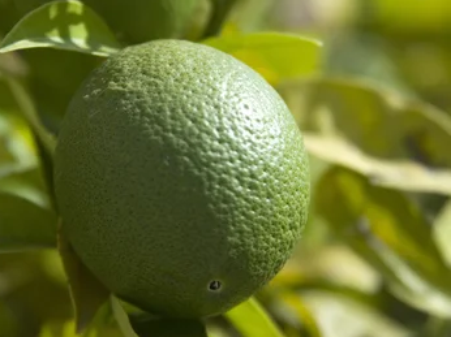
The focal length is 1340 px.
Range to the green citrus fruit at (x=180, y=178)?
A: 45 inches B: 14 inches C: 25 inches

B

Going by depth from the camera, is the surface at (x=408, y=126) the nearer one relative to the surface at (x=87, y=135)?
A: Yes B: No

B

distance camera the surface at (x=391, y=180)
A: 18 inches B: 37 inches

A

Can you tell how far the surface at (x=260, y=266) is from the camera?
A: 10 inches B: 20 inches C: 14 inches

C

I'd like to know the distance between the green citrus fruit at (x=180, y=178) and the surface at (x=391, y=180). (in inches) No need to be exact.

5 inches.

